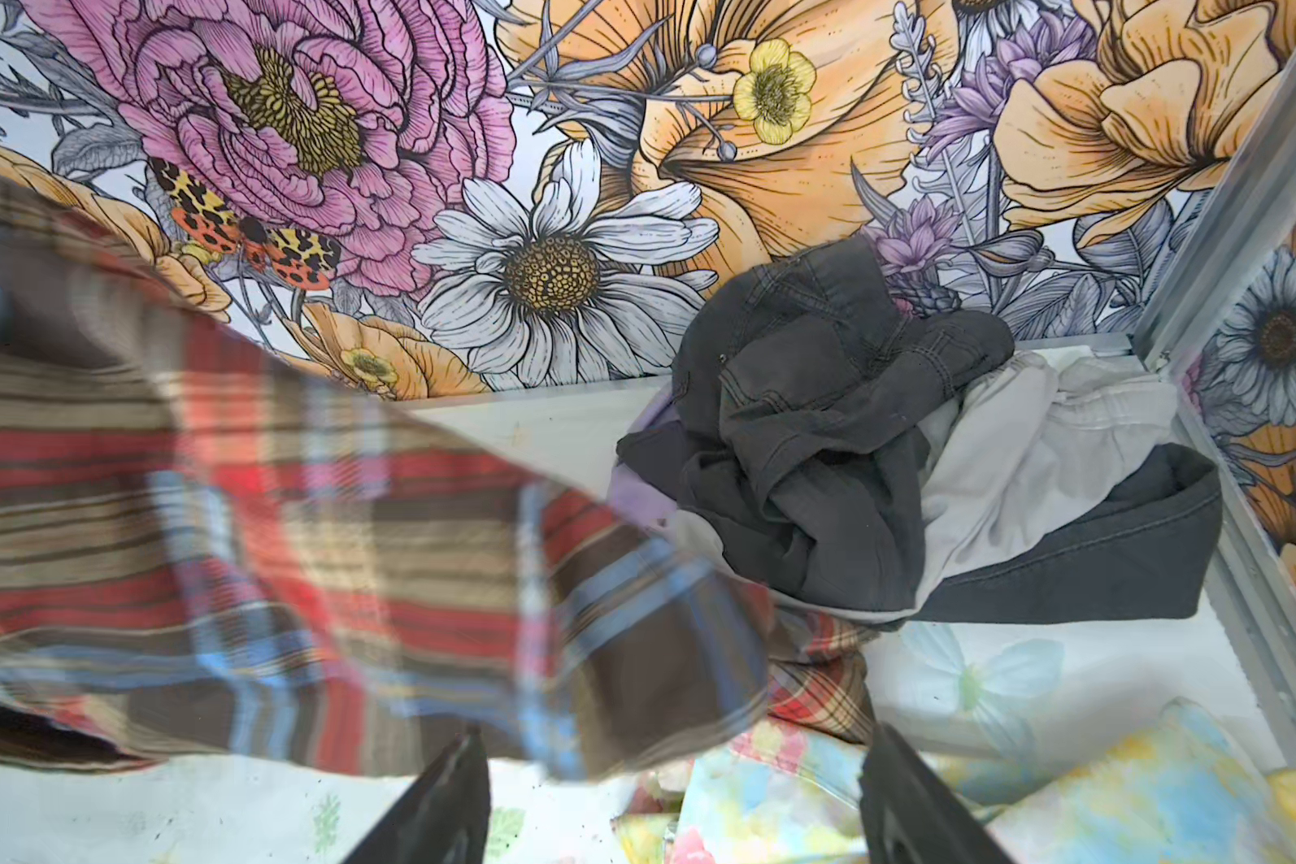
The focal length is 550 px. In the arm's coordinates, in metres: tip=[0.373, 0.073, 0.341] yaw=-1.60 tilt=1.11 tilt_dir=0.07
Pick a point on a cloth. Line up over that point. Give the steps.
Cloth: at (811, 379)
Where the gripper would land: (771, 836)
Offset right in the image ~ 0.066 m
Offset up in the image ~ 0.272 m
Image right, in the arm's axes = (cos(yaw), sin(yaw)) = (cos(-1.60), sin(-1.60)) = (-0.029, -1.000)
Image up, in the arm's axes = (-sin(yaw), cos(yaw)) = (1.000, -0.029)
Move = offset right * image right + offset up * image up = 0.066 * (-0.029, -1.000) + 0.272 * (1.000, -0.029) = (0.270, -0.074) m
Target = tip + move = (0.373, 0.073) + (0.270, -0.074) = (0.643, -0.001) m
Distance to move = sqrt(0.270**2 + (-0.074)**2) = 0.280 m
Lined up to begin with (within 0.02 m)? 0.280 >= 0.02, so no
